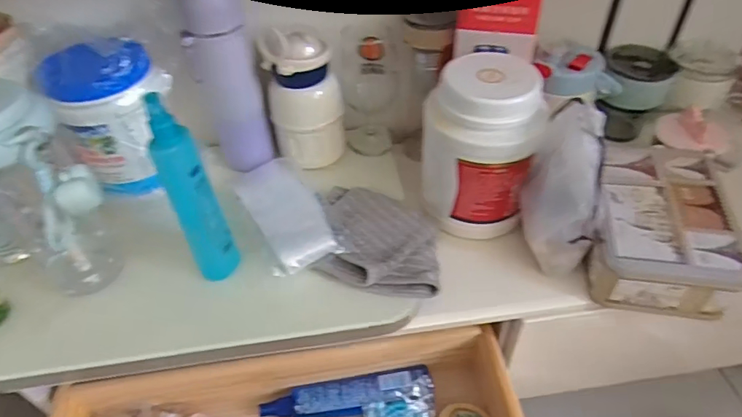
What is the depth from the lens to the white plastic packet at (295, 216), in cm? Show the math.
Edges: (258, 167), (317, 260)
Actual size across the view: about 12.8 cm
Size in pixels = sqrt((317 - 258)^2 + (260 - 167)^2) = 110 px
Focal length: about 480 px
Depth = focal length * actual size / size in pixels = 480 * 12.8 / 110 = 55.9 cm
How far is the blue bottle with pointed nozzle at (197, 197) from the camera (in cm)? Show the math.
Edges: (148, 92), (224, 279)
Actual size across the view: about 18.6 cm
Size in pixels = sqrt((224 - 148)^2 + (279 - 92)^2) = 202 px
Depth = focal length * actual size / size in pixels = 480 * 18.6 / 202 = 44.2 cm
